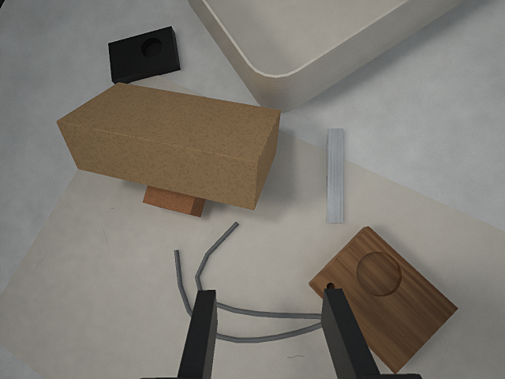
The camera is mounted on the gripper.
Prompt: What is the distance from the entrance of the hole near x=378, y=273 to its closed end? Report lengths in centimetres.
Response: roughly 0.6 cm

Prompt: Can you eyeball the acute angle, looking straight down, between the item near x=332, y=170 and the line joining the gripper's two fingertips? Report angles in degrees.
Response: roughly 86 deg

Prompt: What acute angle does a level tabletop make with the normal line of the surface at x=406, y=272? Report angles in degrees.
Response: roughly 90 deg

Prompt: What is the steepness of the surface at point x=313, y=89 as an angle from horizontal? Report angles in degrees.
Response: roughly 90 deg

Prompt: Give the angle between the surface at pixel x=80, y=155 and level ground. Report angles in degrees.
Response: roughly 52 deg

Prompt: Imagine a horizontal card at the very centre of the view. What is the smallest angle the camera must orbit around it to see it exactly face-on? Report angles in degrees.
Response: roughly 13 deg

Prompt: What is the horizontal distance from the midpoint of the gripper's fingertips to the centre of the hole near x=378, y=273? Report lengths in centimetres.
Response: roughly 7.8 cm

